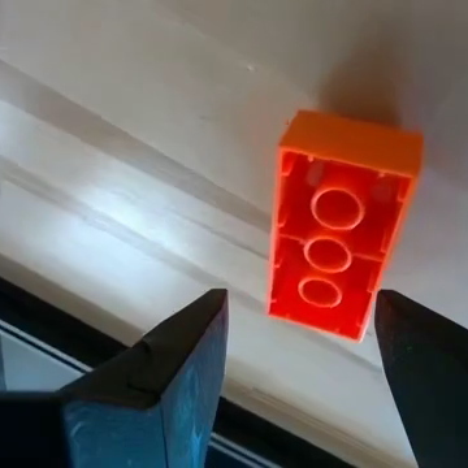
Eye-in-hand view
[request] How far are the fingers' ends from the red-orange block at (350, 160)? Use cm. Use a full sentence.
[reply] The gap between the jaw tips and the red-orange block at (350, 160) is about 4.2 cm.
